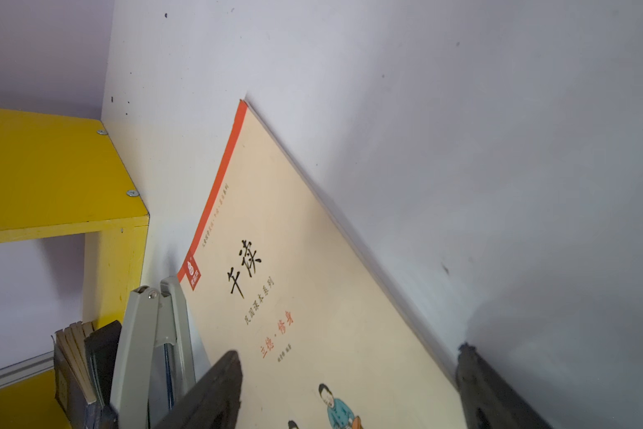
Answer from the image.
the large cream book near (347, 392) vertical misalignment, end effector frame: down: 3.6 cm
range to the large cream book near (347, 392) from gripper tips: 3.8 cm
